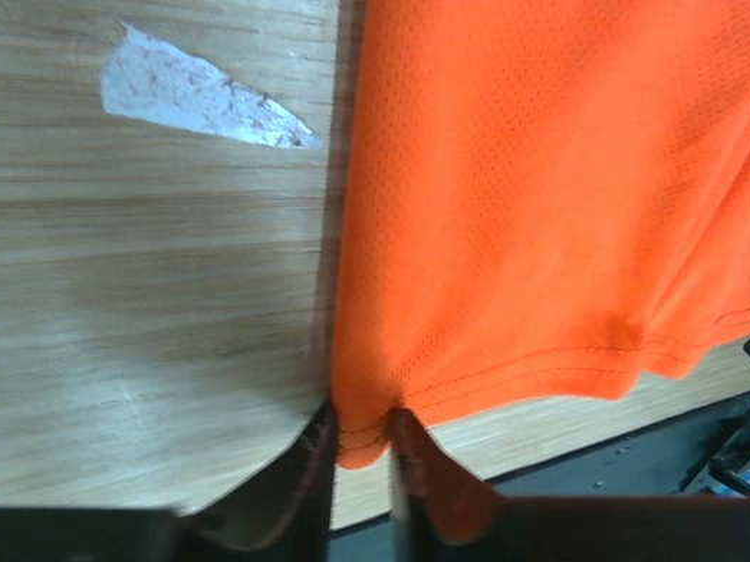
Prompt: Determine how far the end effector tips are from the orange t-shirt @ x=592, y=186.
1: 153 millimeters
2: 81 millimeters
3: 43 millimeters
Response: 2

